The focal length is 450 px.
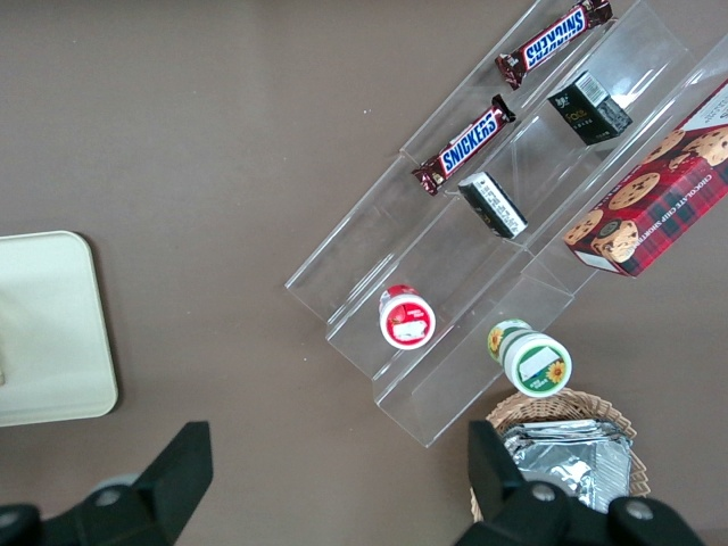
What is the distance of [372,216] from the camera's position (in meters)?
0.588

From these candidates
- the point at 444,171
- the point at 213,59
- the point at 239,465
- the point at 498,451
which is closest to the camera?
the point at 498,451

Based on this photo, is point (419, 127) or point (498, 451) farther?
point (419, 127)

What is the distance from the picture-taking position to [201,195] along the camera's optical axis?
0.577 m

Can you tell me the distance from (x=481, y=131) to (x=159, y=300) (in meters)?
0.454

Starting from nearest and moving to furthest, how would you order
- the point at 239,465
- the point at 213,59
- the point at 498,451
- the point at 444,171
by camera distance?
the point at 498,451
the point at 444,171
the point at 213,59
the point at 239,465

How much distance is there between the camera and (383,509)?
647mm

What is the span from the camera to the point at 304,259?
1.951ft

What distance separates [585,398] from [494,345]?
0.244 m

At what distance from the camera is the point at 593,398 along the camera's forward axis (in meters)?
0.590

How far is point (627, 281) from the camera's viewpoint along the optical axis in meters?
0.600

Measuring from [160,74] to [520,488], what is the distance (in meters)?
0.607

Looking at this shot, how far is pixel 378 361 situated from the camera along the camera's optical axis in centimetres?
58.7

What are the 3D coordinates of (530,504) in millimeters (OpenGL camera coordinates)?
(34, -50, -97)

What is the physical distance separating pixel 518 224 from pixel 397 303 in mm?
134

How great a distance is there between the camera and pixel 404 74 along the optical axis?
0.564 meters

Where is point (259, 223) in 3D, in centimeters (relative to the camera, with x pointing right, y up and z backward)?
(-14.4, 6.0, -58.5)

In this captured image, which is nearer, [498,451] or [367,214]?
[498,451]

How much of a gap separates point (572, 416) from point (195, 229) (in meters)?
0.553

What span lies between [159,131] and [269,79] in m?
0.150

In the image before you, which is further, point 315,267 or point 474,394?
point 315,267

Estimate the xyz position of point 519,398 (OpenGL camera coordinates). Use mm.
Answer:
(195, -170, -596)

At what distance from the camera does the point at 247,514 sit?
64.2cm
